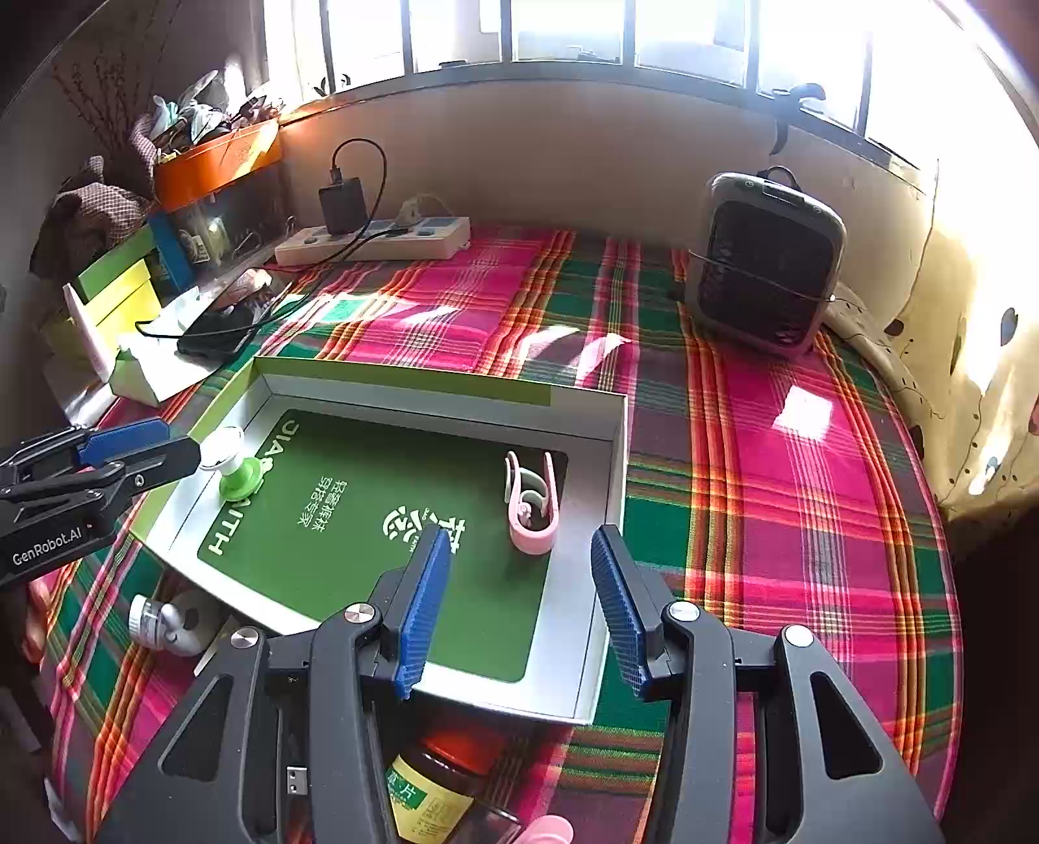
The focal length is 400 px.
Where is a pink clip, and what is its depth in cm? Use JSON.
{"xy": [539, 493], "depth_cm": 17.9}
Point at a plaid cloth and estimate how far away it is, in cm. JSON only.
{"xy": [780, 499], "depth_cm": 18.9}
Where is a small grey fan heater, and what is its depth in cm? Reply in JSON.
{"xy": [770, 244], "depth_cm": 21.7}
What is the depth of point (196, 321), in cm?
28.7
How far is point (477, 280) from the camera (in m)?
0.351
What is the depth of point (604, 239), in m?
0.424
